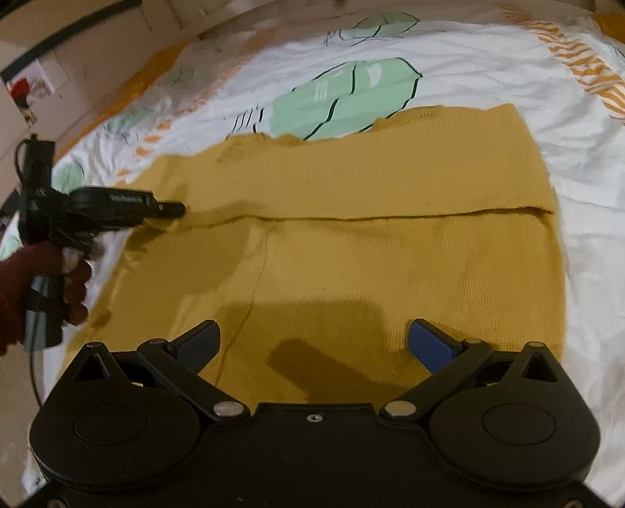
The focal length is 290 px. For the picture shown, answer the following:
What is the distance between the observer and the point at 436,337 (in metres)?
0.100

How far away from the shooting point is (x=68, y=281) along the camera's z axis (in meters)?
0.183

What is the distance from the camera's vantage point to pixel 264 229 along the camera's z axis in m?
0.222

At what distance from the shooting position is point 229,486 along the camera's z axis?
35 mm

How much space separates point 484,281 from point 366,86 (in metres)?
0.327

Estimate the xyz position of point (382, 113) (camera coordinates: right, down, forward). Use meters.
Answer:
(0.075, -0.163, 0.298)

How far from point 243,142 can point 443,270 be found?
31.4 centimetres

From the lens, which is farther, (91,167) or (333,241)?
(91,167)

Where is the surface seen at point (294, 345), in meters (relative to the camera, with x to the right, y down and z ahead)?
(-0.012, 0.049, 0.155)

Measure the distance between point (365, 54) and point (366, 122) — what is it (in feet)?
0.836

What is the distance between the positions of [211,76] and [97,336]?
2.697 feet

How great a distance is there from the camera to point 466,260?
5.85 inches

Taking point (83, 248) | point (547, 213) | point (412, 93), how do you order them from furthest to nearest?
point (412, 93), point (83, 248), point (547, 213)

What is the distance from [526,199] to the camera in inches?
5.77

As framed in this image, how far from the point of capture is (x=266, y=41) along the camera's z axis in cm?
76.9

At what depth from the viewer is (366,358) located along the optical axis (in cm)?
13.6

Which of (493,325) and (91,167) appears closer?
(493,325)

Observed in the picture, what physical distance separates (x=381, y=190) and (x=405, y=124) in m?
0.102

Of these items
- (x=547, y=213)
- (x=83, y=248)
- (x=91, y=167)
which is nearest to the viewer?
(x=547, y=213)

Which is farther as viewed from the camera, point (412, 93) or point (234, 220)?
point (412, 93)

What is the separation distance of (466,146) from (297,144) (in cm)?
18.3

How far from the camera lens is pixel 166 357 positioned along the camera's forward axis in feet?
0.248

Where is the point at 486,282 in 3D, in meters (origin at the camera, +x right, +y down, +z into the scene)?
(0.091, 0.014, 0.136)
